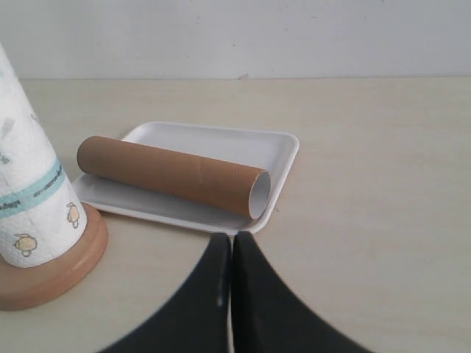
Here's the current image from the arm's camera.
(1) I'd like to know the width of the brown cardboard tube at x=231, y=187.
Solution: 48 millimeters
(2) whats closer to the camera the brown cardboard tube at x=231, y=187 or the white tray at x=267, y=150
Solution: the brown cardboard tube
